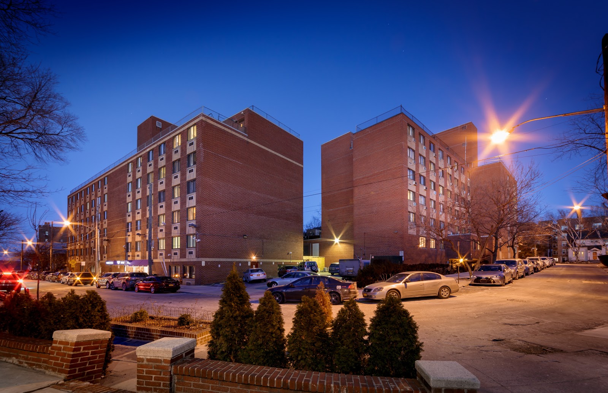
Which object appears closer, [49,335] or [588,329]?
[49,335]

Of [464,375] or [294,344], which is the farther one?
[294,344]

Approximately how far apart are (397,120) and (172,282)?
101ft

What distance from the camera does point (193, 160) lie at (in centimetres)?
3659

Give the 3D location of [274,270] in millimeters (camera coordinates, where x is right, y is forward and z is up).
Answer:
(-3860, 43781, -9686)

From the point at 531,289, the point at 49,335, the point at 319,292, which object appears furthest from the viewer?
the point at 531,289

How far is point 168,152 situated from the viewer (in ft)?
132

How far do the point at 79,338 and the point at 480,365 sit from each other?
7284 millimetres

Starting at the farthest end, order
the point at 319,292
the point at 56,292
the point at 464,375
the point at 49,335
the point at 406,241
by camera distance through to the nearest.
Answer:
1. the point at 406,241
2. the point at 56,292
3. the point at 319,292
4. the point at 49,335
5. the point at 464,375

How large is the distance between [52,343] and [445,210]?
4533 cm

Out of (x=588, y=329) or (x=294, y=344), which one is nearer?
(x=294, y=344)

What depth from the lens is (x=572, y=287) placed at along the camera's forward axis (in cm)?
2288

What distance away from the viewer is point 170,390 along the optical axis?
167 inches

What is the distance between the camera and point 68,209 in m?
73.1

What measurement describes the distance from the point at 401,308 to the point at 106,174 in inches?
2428

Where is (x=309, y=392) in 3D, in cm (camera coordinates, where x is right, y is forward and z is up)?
(6, 375, -221)

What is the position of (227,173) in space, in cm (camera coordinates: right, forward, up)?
(-882, 3847, 260)

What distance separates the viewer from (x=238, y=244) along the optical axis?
1522 inches

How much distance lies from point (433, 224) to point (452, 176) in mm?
15056

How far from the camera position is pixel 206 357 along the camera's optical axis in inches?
290

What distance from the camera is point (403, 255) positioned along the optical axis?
39.1 meters

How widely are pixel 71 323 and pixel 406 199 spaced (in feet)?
126

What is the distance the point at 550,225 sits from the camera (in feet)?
147
